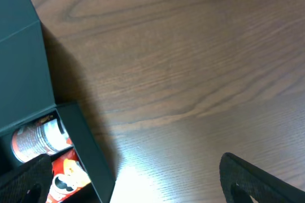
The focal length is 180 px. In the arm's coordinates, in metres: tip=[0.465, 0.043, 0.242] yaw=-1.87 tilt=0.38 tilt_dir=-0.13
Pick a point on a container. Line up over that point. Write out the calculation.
Container: at (0, 73)
Going straight down, the gripper lands at: (143, 111)
Error right in the image ~ -0.254 m
Error up in the image ~ 0.070 m
Image right, in the arm's axes = (cos(yaw), sin(yaw)) = (cos(-1.87), sin(-1.87)) = (-0.295, -0.956)
Image up, in the arm's axes = (-sin(yaw), cos(yaw)) = (0.956, -0.295)
Move = error right * image right + error up * image up = -0.254 * (-0.295, -0.956) + 0.070 * (0.956, -0.295) = (0.142, 0.222) m
New position = tip + move = (0.465, 0.043) + (0.142, 0.222) = (0.607, 0.265) m
Distance to move = sqrt(0.142**2 + 0.222**2) = 0.264 m
Already lined up (within 0.02 m)? 0.264 >= 0.02, so no
